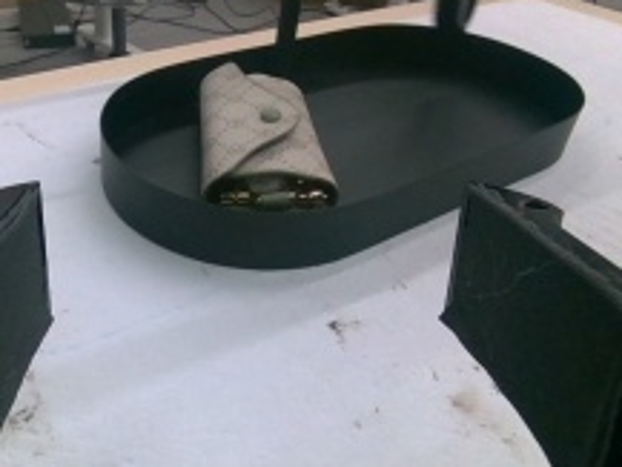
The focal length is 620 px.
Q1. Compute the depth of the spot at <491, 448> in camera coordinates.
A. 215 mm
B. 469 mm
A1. A.

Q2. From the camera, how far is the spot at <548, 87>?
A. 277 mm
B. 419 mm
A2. B.

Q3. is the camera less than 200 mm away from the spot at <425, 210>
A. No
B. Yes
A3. A.

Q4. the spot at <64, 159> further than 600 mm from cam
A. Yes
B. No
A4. B.

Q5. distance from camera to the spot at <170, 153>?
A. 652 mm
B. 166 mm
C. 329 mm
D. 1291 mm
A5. C.

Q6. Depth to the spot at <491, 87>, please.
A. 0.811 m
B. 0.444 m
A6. B.

